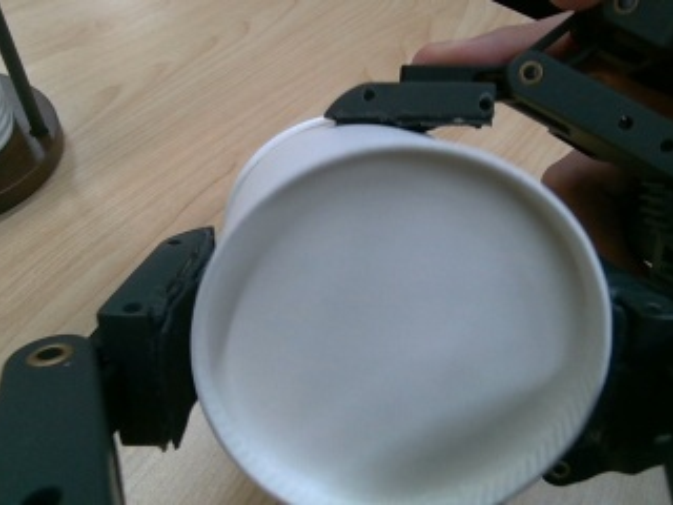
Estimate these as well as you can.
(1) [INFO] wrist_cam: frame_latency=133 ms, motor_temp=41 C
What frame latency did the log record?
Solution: The log recorded a frame latency of 133 ms.
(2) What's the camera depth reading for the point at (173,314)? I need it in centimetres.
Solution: Somewhere near 7.5 cm.
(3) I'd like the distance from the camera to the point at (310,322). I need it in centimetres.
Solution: About 7.3 cm.
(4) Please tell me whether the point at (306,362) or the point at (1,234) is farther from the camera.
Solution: That would be the point at (1,234).
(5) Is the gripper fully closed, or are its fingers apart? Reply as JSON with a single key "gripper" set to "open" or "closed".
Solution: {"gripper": "open"}
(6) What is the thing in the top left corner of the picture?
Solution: Round dark brown base with a thin upright rod
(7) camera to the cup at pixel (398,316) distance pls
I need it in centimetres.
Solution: It's 7.3 cm away.
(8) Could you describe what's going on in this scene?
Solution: A white, round cup-like container is held between the black fingers of a gripper, with its flat circular end facing the camera. Behind it is a light wood-grain surface, with a dark brown round base at the upper left. Part of a person's hand shows at the upper right, behind the gripper.
